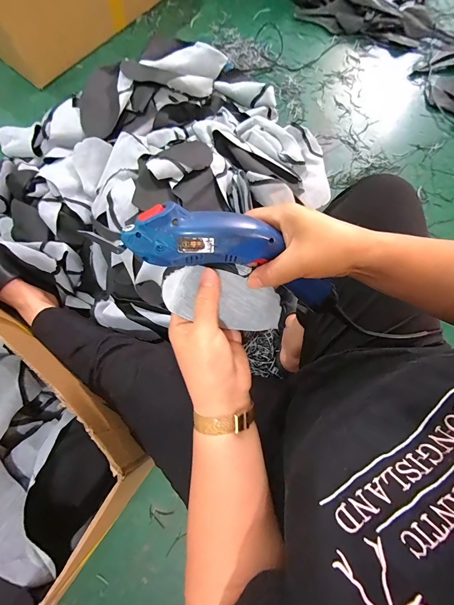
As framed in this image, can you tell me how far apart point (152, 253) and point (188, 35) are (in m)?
1.265

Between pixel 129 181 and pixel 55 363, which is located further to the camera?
pixel 129 181

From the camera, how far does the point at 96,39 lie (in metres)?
1.080

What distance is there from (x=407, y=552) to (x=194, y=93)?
1.124 metres

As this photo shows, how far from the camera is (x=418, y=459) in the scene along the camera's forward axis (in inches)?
7.85

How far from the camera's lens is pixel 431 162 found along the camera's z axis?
0.933 m

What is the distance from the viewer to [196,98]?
0.936m

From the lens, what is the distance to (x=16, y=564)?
19.45 inches

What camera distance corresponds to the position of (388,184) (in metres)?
0.451

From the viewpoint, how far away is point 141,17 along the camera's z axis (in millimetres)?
1113

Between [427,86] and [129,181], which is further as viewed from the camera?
[427,86]

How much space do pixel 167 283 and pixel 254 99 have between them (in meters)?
0.875

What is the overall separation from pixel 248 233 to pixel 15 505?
0.635m

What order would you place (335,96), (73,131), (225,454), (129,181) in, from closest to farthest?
(225,454) < (129,181) < (73,131) < (335,96)

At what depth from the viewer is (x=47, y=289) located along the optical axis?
739mm

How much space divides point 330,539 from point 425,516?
0.057 m

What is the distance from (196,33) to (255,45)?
233mm

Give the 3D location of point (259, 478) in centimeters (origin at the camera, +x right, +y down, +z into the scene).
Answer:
(2.9, 15.5, 25.8)

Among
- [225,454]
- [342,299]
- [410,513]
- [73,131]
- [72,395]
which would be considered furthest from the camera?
[73,131]

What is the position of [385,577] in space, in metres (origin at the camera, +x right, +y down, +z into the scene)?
(0.082, 0.143, 0.152)

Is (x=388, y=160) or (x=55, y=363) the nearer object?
(x=55, y=363)

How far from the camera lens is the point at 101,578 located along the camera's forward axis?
24.75 inches

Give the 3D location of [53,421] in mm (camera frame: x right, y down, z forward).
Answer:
(-352, 242, 592)
